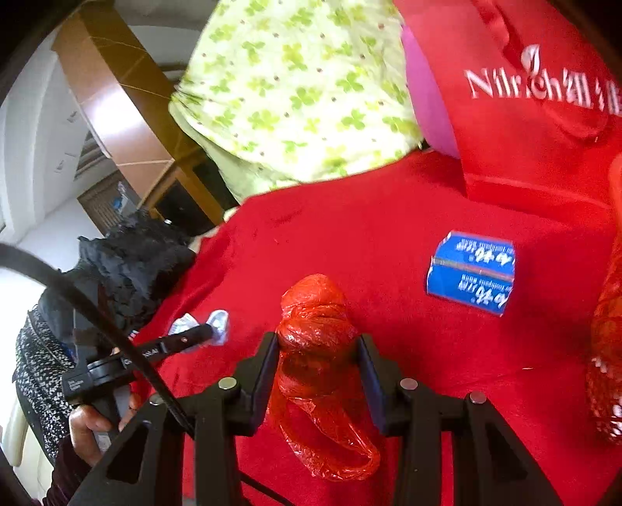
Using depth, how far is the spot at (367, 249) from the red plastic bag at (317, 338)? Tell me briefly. ~11.1 in
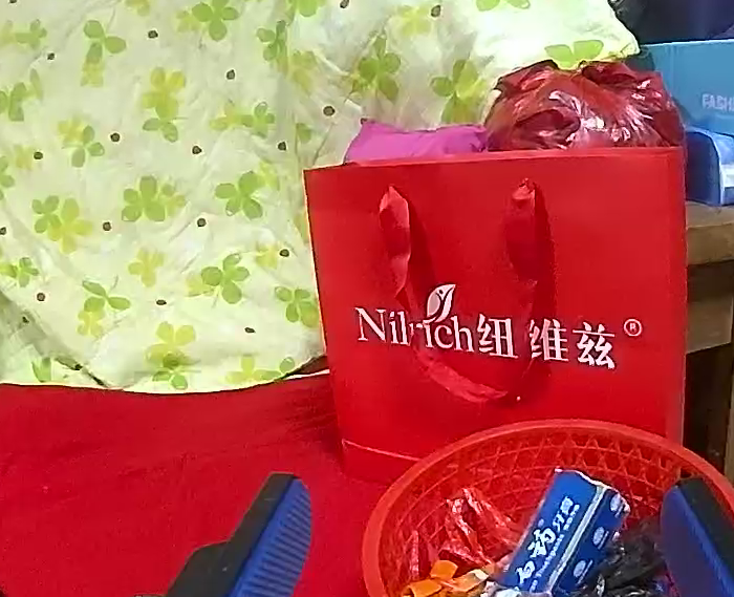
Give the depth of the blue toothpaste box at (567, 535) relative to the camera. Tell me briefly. It's roughly 14.3 in from the lens.
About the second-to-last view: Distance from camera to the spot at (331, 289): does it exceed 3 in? Yes
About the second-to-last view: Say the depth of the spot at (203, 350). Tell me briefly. It's roughly 17.0 in from the lens.
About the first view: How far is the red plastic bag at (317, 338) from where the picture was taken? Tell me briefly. Estimated at 4.5 in.
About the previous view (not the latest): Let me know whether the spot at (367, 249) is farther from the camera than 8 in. Yes
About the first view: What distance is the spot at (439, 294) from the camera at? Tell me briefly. The camera is 9.2 in from the spot at (439, 294).
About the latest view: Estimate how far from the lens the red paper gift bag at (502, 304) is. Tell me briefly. I'd estimate 21.0 in.
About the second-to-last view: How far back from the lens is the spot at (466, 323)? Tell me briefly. Estimated at 7.9 in.
